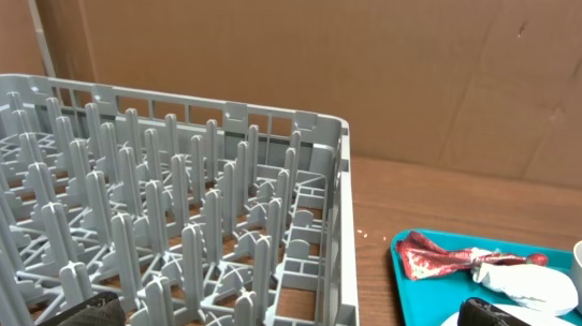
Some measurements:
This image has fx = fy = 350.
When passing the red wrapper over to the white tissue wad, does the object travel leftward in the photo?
No.
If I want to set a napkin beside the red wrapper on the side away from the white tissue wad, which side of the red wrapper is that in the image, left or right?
Left.
